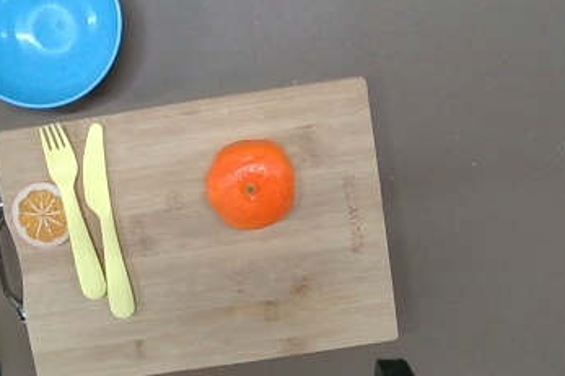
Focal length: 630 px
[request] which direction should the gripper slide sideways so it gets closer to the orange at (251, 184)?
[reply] right
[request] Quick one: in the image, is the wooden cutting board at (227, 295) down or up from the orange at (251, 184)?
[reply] down
